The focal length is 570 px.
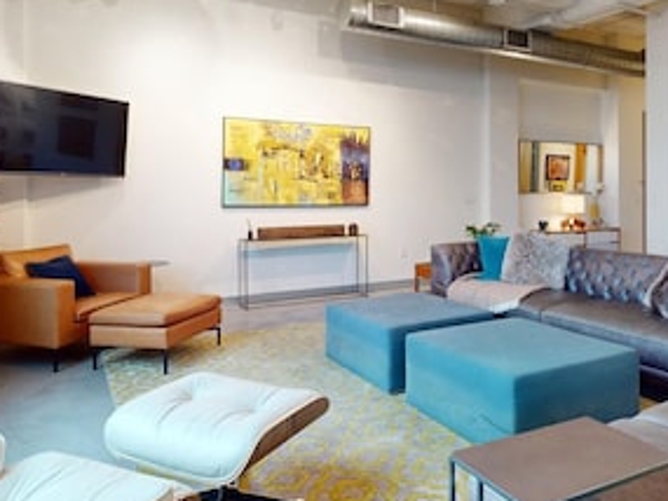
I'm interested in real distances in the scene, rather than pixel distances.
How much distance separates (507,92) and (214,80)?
395 cm

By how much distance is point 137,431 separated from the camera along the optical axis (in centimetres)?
219

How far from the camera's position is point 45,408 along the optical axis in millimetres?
3365

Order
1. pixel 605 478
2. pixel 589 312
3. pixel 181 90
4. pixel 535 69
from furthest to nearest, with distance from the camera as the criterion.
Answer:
pixel 535 69 → pixel 181 90 → pixel 589 312 → pixel 605 478

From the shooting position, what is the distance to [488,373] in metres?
2.61

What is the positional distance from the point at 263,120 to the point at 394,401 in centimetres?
372

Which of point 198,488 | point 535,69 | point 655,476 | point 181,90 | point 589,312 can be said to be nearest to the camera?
point 655,476

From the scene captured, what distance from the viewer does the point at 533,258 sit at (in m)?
4.54

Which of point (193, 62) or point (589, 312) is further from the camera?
point (193, 62)

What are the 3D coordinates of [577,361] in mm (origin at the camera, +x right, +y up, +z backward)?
(1151, -509, -2648)

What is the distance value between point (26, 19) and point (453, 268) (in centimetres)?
431

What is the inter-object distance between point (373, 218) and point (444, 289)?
2.03 m

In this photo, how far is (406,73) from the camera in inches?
271

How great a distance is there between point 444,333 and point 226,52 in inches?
159

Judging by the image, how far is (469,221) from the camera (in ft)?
24.6

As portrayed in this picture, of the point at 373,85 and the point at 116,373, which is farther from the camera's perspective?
the point at 373,85

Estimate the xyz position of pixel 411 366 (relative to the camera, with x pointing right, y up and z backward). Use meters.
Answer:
(0.44, -0.61, -3.17)

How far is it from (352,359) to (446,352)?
105 centimetres

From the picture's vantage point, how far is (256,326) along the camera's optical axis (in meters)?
5.22

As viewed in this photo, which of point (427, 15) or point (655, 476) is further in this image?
point (427, 15)

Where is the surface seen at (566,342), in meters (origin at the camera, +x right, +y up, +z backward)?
(1.21, -0.47, -2.92)

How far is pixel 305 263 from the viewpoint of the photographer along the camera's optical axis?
656 cm

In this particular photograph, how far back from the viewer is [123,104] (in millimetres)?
5210
